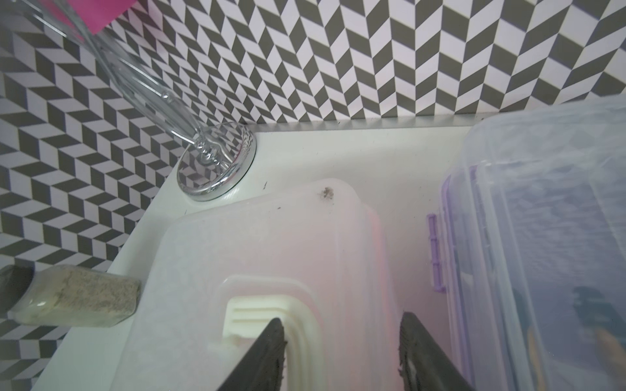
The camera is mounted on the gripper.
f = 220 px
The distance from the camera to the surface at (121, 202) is 44.1 centimeters.
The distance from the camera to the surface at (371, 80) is 32.4 centimeters.
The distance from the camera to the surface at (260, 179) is 33.3 centimeters.
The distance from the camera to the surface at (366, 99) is 34.1 centimeters.
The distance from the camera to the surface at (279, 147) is 34.3 centimeters.
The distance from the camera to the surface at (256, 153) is 35.4 centimeters.
